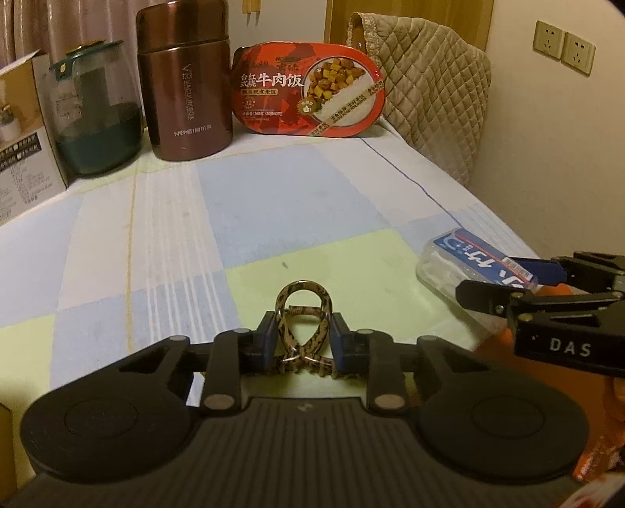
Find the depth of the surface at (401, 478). 0.037 meters.
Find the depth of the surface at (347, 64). 0.325 meters.
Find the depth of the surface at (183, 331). 0.169 meters.
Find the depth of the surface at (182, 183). 0.284 meters.
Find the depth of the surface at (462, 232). 0.207 meters.
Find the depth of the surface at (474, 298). 0.156 meters.
